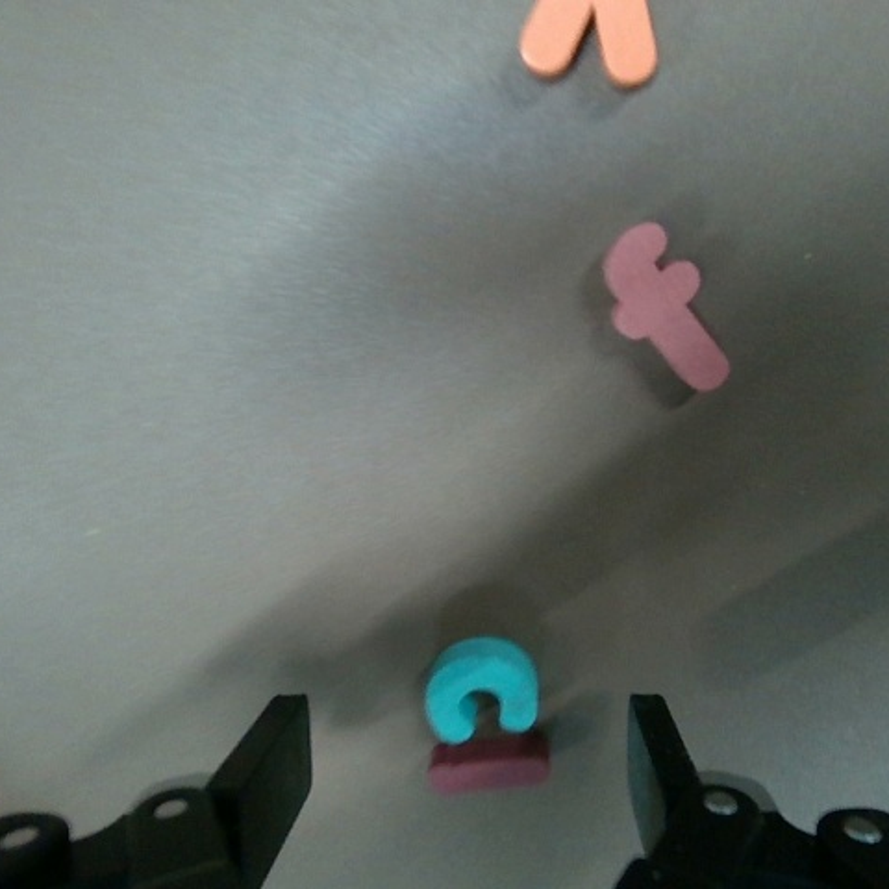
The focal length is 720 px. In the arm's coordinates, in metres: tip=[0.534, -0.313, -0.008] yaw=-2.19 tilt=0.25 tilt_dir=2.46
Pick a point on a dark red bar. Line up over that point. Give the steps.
Dark red bar: at (486, 760)
Going straight down, the gripper lands at: (468, 723)
Error right in the image ≈ 0.005 m
Error up in the image ≈ -0.007 m
Image right, in the arm's axes = (cos(yaw), sin(yaw)) = (cos(-2.19), sin(-2.19)) = (-0.580, -0.814)
Image up, in the arm's axes = (-sin(yaw), cos(yaw)) = (0.814, -0.580)
Move = error right · image right + error up · image up = 0.005 · (-0.580, -0.814) + (-0.007) · (0.814, -0.580) = (-0.009, 0.000) m
New position = tip + move = (0.534, -0.313) + (-0.009, 0.000) = (0.525, -0.313) m
Length of the move = √((-0.009)² + 0.000²) = 0.009 m
Lined up before moving (within 0.02 m)? 0.009 < 0.02, so yes
